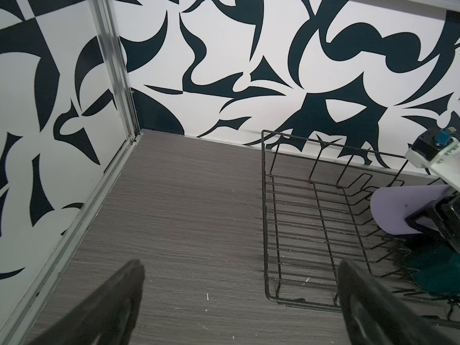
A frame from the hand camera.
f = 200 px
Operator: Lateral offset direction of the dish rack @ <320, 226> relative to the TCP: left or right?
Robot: For the dish rack @ <320, 226>, it's right.
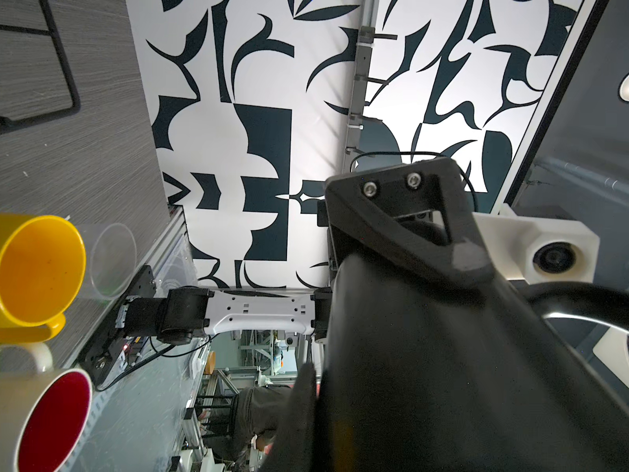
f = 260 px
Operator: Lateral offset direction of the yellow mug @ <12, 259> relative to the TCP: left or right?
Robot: For the yellow mug @ <12, 259>, it's left.
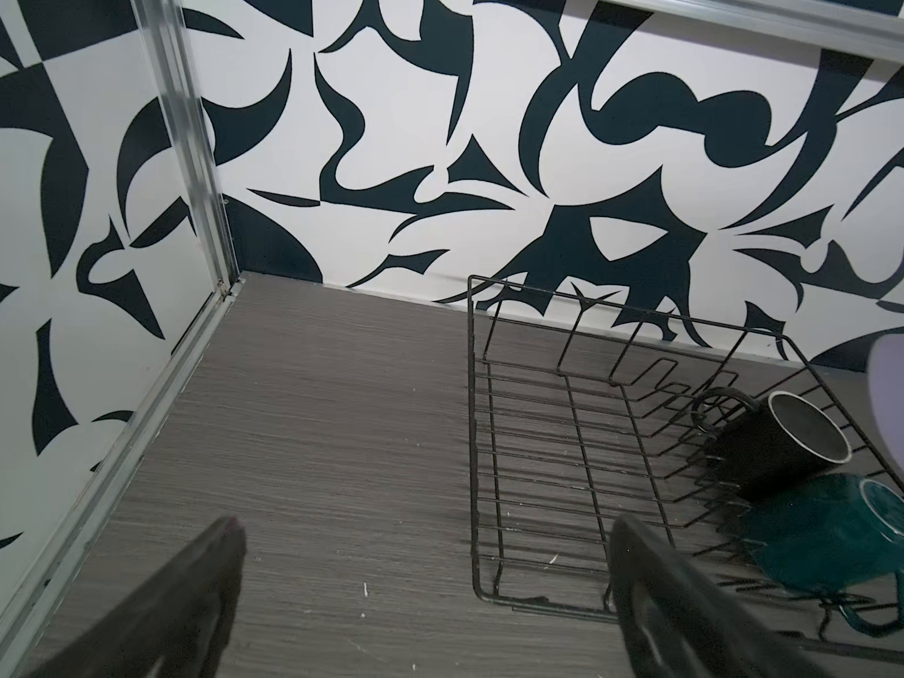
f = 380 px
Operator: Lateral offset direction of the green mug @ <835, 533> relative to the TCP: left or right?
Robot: For the green mug @ <835, 533>, it's right.
